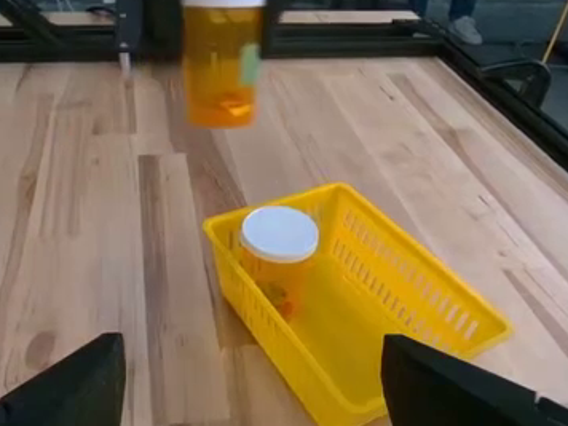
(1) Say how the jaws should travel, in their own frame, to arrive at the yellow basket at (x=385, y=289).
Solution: 104 mm right, 80 mm down, 221 mm forward
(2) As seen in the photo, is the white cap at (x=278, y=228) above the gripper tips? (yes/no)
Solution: yes
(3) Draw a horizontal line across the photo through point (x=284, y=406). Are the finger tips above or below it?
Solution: above
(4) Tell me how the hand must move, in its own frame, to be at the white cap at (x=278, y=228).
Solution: 28 mm right, 32 mm down, 199 mm forward
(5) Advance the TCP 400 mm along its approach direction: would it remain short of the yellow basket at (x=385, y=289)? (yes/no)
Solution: no
